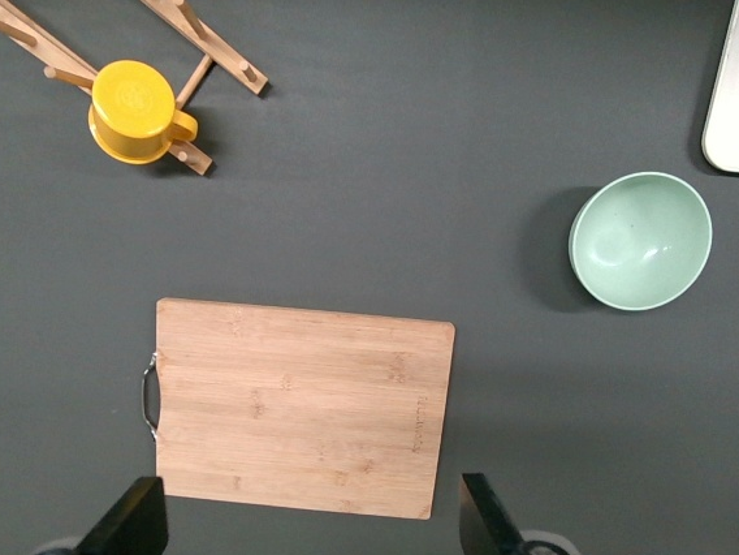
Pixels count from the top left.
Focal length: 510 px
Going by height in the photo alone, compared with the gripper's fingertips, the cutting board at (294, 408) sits higher.
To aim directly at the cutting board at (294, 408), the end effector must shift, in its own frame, down.
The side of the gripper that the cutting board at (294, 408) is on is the left.
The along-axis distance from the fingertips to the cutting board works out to 41 cm.
